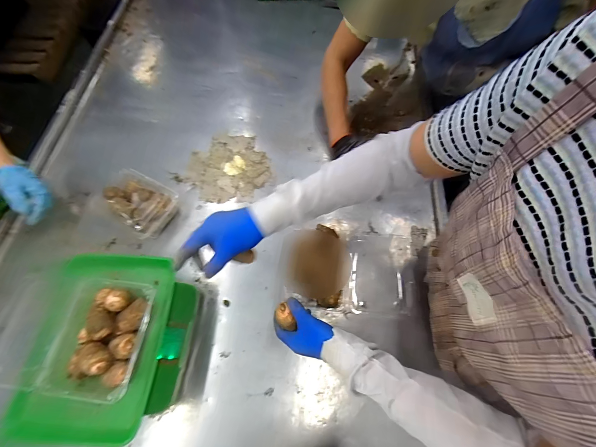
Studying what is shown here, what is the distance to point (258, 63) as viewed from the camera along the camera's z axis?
877 mm

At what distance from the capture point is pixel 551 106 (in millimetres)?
209

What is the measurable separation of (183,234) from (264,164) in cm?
28.1

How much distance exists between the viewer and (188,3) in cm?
105.4

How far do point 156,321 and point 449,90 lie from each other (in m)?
0.962

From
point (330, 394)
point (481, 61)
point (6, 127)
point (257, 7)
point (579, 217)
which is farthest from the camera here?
point (6, 127)

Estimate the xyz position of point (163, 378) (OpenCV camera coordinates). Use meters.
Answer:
(-0.249, 0.288, 0.485)

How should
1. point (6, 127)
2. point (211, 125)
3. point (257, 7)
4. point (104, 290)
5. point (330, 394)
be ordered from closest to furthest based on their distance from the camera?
point (104, 290) < point (330, 394) < point (211, 125) < point (257, 7) < point (6, 127)

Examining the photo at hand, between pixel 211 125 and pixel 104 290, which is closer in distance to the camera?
pixel 104 290

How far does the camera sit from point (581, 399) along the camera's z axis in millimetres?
186

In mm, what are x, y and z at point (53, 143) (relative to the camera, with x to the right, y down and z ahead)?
(-699, -228, 747)

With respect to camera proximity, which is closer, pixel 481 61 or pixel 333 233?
pixel 333 233

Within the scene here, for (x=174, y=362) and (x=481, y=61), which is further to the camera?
(x=481, y=61)

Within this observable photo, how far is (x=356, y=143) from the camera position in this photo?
2.211 feet

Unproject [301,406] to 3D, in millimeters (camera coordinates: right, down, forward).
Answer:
(7, 351, 501)

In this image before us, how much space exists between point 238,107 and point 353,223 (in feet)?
1.646

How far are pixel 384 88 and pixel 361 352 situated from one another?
2.555 feet

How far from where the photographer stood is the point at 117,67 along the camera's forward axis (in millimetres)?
889

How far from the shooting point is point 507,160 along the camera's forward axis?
247mm

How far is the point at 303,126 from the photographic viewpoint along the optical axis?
779mm

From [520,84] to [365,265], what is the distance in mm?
432

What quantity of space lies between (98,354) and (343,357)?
0.374 m

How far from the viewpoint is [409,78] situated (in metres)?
0.840
